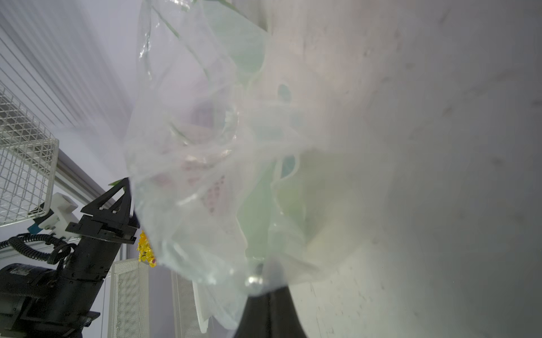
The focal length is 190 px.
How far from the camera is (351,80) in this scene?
87 mm

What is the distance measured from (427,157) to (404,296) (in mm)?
59

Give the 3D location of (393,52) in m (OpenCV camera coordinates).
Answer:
(0.046, -0.038, 0.068)

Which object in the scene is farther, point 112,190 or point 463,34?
point 112,190

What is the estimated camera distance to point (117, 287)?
54.9cm

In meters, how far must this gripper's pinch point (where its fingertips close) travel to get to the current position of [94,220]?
0.339

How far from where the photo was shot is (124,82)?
1.153 feet

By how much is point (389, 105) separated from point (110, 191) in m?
0.410

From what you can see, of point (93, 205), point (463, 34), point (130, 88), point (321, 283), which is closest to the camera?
point (463, 34)

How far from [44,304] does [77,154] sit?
0.994ft

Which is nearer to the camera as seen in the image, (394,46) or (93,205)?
(394,46)

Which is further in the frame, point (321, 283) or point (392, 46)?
point (321, 283)

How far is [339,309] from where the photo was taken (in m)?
0.129

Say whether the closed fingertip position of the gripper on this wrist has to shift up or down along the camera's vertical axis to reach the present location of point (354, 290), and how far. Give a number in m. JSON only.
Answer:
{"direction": "down", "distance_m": 0.018}

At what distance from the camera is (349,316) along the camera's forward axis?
0.121 meters

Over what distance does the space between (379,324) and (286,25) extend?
0.565 feet

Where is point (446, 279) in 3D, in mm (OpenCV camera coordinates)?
(62, 37, 66)

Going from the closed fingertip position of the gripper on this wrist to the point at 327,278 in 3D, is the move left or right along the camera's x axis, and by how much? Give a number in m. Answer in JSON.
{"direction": "right", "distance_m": 0.042}

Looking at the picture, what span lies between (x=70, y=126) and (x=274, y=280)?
20.41 inches

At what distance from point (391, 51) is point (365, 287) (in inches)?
4.17

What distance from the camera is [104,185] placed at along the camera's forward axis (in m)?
0.557

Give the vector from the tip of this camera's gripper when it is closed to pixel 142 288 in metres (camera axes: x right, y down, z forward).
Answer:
(-0.388, 0.303, 0.489)

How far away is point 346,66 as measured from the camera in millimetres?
89

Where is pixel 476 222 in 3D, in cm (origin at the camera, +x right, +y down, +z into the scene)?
(6.1, 1.6, 5.6)

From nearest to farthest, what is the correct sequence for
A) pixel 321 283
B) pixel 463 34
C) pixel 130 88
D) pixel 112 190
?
1. pixel 463 34
2. pixel 321 283
3. pixel 112 190
4. pixel 130 88

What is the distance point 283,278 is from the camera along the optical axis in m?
0.082

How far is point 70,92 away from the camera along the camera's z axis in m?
0.337
